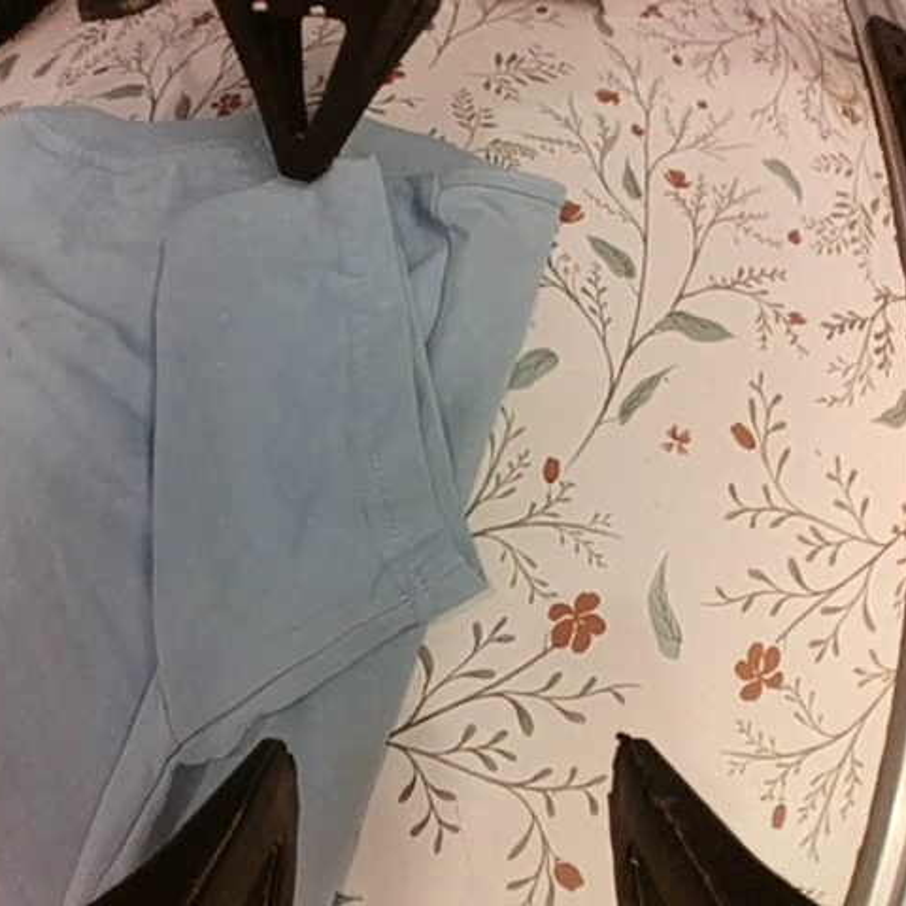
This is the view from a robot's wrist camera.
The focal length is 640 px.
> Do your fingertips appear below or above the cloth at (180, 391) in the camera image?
The fingertips appear below the cloth at (180, 391) in the camera image.
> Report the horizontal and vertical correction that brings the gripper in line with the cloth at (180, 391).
The gripper is lined up with the cloth at (180, 391) once it moves 9.0 centimeters to the left and 1.8 centimeters up.
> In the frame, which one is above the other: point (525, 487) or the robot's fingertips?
Point (525, 487) appears above the robot's fingertips in the frame.
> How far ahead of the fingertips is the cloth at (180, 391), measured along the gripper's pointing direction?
The approach depth from the fingertips to the cloth at (180, 391) is about 12.2 centimeters.
